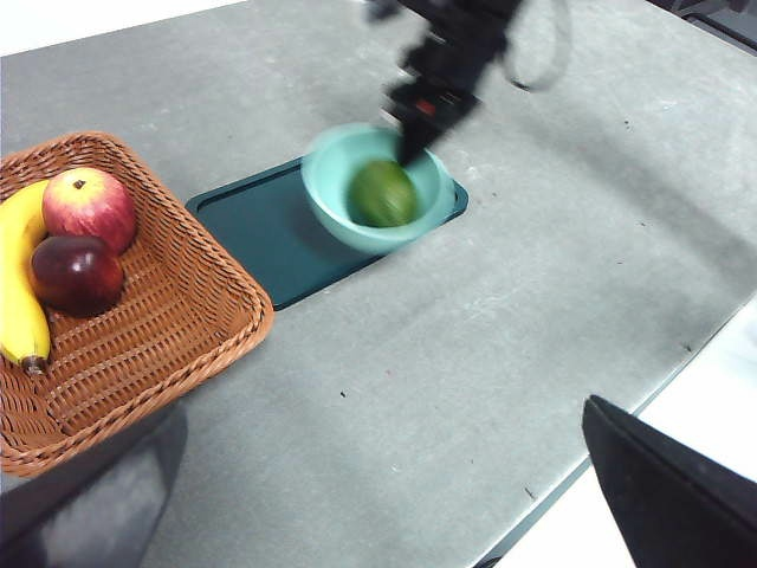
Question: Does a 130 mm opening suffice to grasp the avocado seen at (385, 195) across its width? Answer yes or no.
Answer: Yes

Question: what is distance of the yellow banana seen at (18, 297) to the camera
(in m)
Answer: 0.400 m from the camera.

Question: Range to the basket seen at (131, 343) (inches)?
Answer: The depth is 16.9 in.

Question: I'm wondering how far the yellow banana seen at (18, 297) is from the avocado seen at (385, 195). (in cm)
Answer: approx 30.5 cm

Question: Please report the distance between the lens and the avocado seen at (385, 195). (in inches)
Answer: Estimated at 19.8 in.

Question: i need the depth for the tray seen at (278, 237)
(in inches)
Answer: Maybe 20.7 in.

